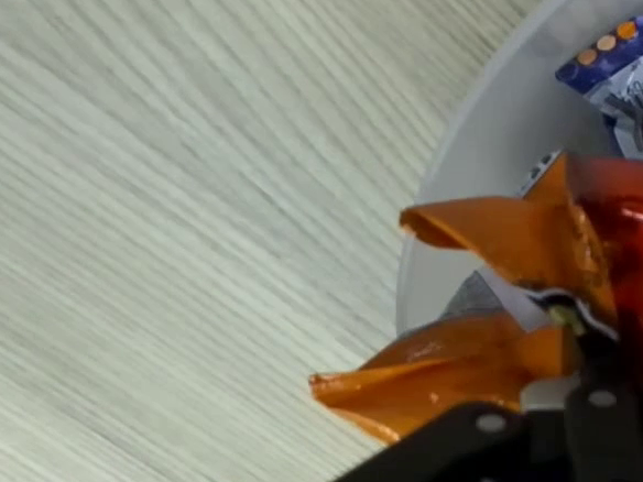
Prompt: Which one is deeper in the image, the surface at <628, 389> or the surface at <275, 57>?
Response: The surface at <275, 57>

Prompt: Please verify whether the lens is less than 48 cm from the surface at <260, 349>.
Response: Yes

Prompt: From where this photo was taken, how far away is the surface at <416, 143> (cm)? A rough figure will do.
Response: 26 cm

